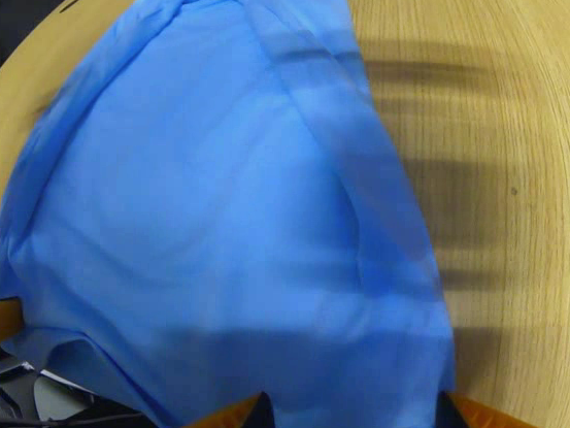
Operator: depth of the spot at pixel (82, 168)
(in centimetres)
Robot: 17.5 cm
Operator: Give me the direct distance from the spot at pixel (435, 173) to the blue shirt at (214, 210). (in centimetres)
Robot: 9.8 cm
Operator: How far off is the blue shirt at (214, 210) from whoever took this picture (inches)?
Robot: 5.8 in
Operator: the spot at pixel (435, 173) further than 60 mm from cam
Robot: yes
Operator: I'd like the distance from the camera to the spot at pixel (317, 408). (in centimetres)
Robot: 11.9 cm
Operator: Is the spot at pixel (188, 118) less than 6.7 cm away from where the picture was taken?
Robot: no
